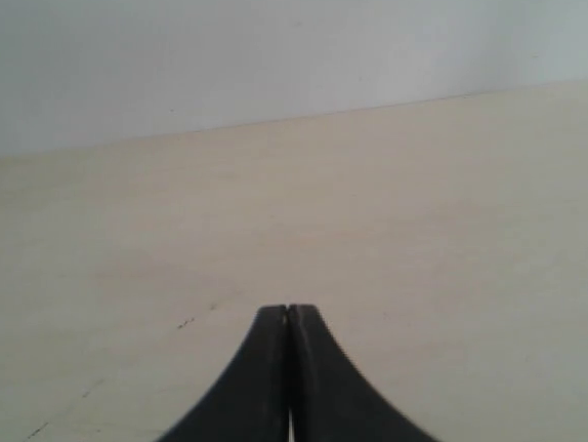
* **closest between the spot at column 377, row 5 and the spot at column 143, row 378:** the spot at column 143, row 378
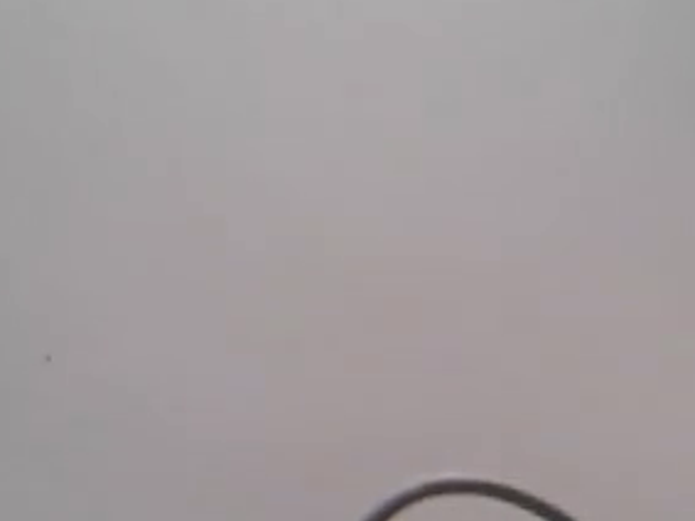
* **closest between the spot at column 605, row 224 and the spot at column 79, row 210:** the spot at column 79, row 210
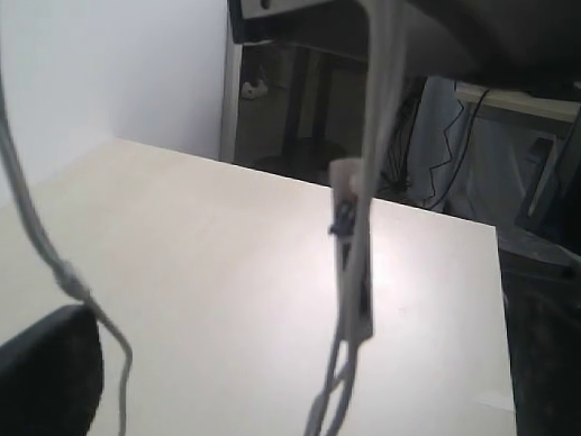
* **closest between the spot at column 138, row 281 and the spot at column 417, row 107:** the spot at column 138, row 281
